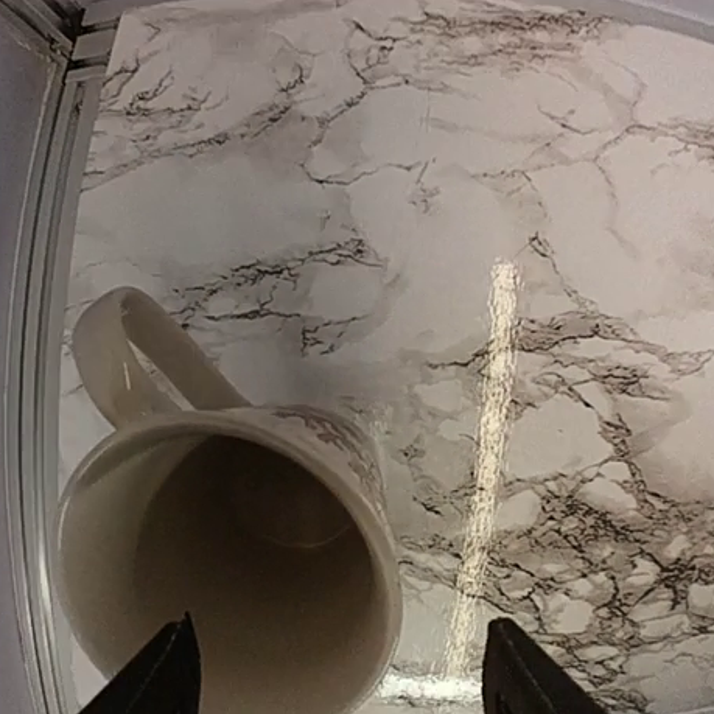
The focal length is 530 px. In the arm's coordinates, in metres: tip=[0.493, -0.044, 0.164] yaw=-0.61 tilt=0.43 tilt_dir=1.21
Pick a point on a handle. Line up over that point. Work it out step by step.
Handle: at (123, 318)
Where the gripper would land: (377, 481)
Error right in the image ≈ -0.065 m
Error up in the image ≈ 0.070 m
Image right, in the arm's axes = (cos(yaw), sin(yaw)) = (cos(-0.61), sin(-0.61)) = (0.820, -0.573)
Image up, in the arm's axes = (-sin(yaw), cos(yaw)) = (0.573, 0.820)
Move = error right × image right + error up × image up = -0.065 × (0.820, -0.573) + 0.070 × (0.573, 0.820) = (-0.013, 0.095) m
New position = tip + move = (0.493, -0.044) + (-0.013, 0.095) = (0.480, 0.051) m
Distance to move = √((-0.013)² + 0.095²) = 0.096 m
Lined up before moving (within 0.02 m)? 0.096 ≥ 0.02, so no
